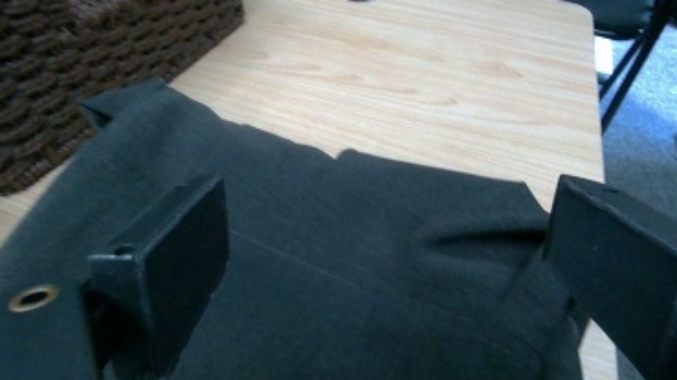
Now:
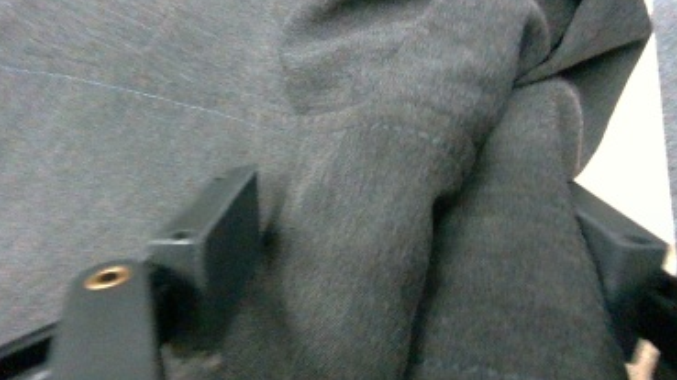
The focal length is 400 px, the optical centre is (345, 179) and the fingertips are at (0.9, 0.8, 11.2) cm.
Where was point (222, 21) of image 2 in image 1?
[344, 210]
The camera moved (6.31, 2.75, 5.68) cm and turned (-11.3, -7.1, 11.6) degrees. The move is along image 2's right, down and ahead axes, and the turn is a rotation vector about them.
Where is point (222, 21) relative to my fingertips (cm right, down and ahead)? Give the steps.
In image 1: (344, 210)
Lens distortion: small
Without the rotation = (344, 210) rotated by (11.3, 7.1, -11.6) degrees = (392, 126)
Parallax in x = 392 - 222 = 170 px
Pixels from centre = 392 - 345 = 47 px
Depth = (focal length * move right - pixels from centre * move ahead) / parallax = (400 * 6.31 - 47 * 5.68) / 170 = (2524 - 266.96) / 170 = 2257.04 / 170 = 13.3 cm
Right of the camera = (x - centre x) * depth / focal length = (222 - 345) * 13.3 / 400 = -4.1 cm
Down from the camera = (y - centre y) * depth / focal length = (21 - 179) * 13.3 / 400 = -5.3 cm
From the fingertips = (right, down, depth) - fingertips = (-4.1, -5.3, 13.3) - (0.9, 0.8, 11.2) = (-5.0, -6.1, 2.1) cm
Between the fingers? no
